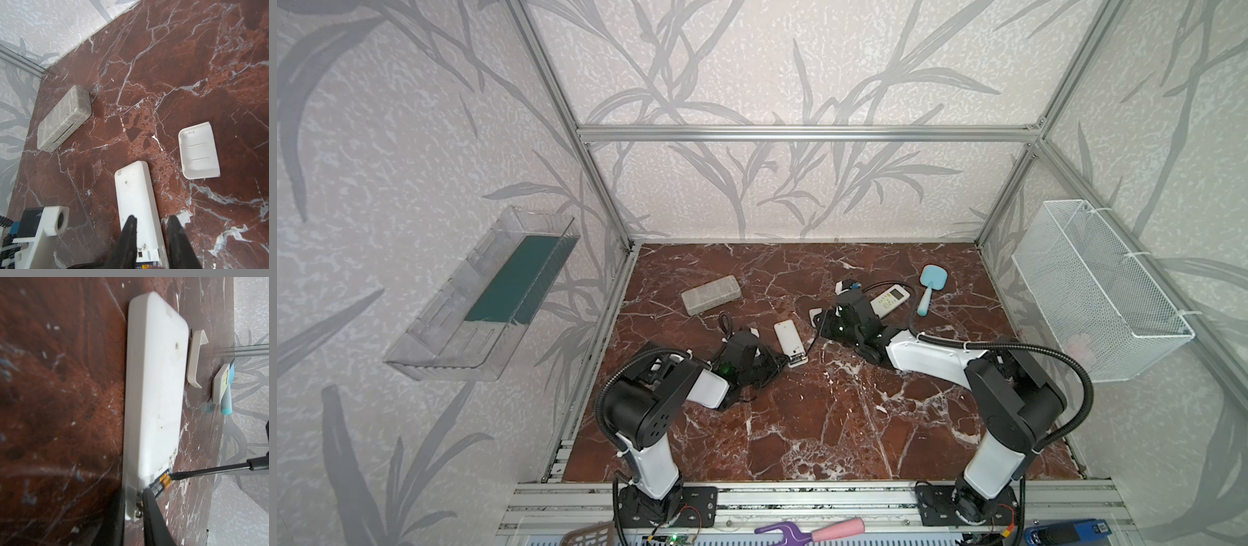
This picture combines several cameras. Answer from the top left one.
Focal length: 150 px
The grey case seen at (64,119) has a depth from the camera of 30.4 cm.
